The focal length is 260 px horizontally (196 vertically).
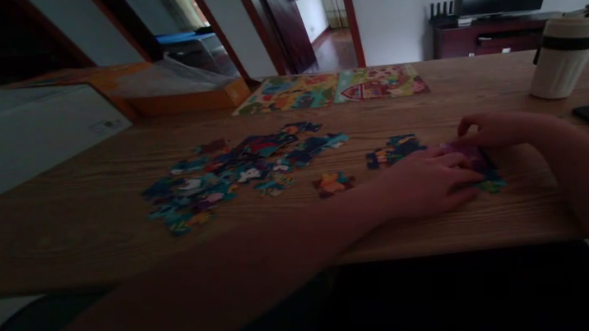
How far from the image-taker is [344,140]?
0.453 metres

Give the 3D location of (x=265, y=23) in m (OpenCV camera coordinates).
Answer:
(-0.268, -1.741, 2.487)

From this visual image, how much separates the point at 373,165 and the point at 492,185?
0.168 meters

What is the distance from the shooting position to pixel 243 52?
8.845ft

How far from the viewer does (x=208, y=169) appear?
495 millimetres

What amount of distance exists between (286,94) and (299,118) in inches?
7.73

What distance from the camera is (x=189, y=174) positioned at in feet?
1.632

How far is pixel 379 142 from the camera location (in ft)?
1.362

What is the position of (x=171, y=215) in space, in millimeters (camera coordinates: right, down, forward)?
(-145, 82, 425)

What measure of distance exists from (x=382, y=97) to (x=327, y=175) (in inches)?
12.84

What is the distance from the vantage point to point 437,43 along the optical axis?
202.7 cm

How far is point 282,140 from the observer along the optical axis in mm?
505

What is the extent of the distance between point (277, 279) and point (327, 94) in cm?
54.6

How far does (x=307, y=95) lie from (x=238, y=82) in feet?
0.588

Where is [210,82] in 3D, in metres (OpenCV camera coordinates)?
(-0.185, -0.260, 0.692)

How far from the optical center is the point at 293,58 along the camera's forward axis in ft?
9.859

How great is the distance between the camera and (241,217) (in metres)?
0.355
